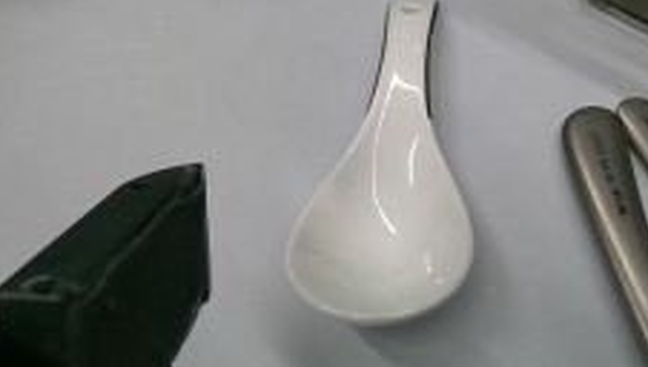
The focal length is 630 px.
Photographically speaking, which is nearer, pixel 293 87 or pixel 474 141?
pixel 474 141

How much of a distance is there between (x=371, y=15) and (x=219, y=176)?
82 millimetres

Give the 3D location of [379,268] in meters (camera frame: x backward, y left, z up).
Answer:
(-0.148, -0.014, -0.020)

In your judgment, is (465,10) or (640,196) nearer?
(640,196)

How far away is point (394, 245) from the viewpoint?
15.5 cm

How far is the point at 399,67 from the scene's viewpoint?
0.594 feet

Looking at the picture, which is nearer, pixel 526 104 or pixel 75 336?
pixel 75 336

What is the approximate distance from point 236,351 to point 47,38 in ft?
0.492

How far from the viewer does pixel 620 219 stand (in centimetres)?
14.8

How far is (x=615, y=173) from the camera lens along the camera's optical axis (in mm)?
156

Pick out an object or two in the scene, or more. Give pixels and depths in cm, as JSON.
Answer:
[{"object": "white spoon", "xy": [388, 222], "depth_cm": 15.8}]

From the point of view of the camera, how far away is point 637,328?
13.3cm

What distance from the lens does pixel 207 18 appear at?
0.230 metres

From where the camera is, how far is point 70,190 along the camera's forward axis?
0.187 metres

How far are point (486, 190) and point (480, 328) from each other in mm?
40

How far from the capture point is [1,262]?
0.175 meters

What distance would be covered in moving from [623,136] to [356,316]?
9.5 centimetres

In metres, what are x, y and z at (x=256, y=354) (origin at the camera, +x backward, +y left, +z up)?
(-0.147, 0.015, -0.039)
